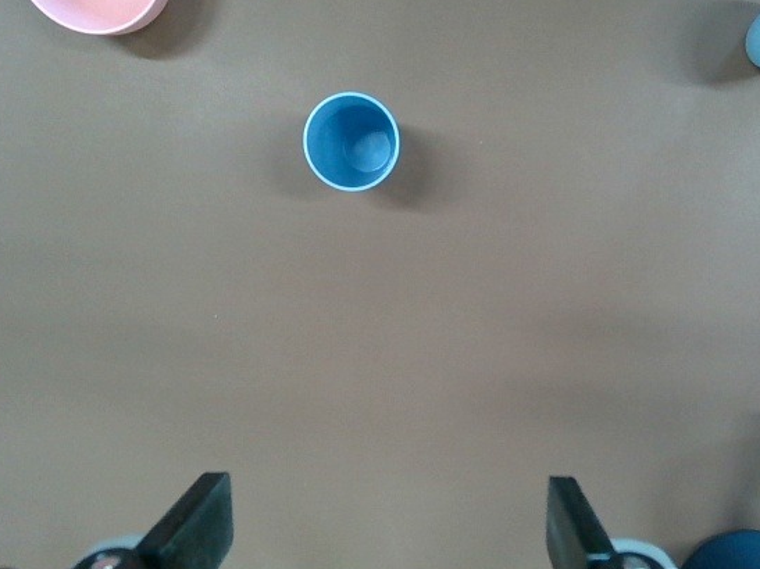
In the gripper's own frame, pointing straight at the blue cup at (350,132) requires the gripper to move up.
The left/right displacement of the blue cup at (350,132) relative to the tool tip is 6.4 centimeters to the left.
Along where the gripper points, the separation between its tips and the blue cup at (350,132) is 39.0 centimeters.
